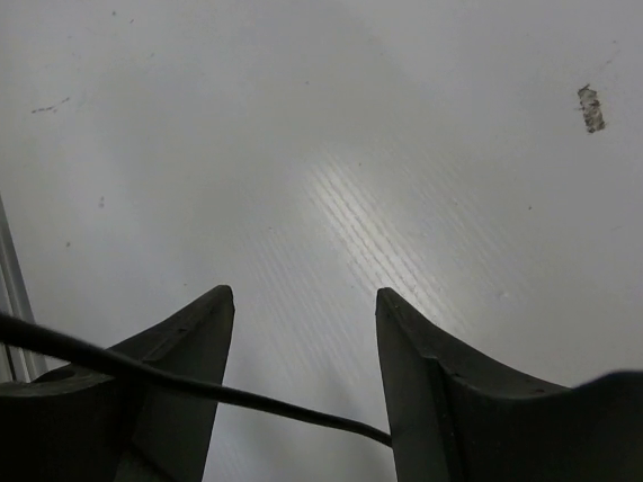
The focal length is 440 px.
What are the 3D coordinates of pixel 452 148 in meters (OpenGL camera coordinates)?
(0.080, 0.057, -0.271)

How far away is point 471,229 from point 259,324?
5.42 inches

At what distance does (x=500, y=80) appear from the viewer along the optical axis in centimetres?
27.6

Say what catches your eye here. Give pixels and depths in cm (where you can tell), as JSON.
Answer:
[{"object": "glossy white counter", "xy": [400, 142], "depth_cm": 28.1}, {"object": "thin black cable", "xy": [277, 404]}]

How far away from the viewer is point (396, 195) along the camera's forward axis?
272 mm

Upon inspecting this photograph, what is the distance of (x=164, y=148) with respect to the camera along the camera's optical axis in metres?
0.334

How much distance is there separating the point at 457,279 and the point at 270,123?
16.8 cm

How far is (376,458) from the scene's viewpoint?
0.758ft

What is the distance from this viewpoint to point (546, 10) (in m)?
0.281

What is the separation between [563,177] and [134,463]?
0.253 m

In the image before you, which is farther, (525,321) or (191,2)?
(191,2)

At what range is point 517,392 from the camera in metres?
0.064

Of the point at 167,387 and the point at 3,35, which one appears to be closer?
the point at 167,387

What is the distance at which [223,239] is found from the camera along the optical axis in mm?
296

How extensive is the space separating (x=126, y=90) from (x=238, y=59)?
10.1 centimetres

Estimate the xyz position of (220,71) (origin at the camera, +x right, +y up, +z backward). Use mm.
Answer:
(-79, 132, -341)

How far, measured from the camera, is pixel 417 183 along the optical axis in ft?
0.887

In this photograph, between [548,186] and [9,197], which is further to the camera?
[9,197]
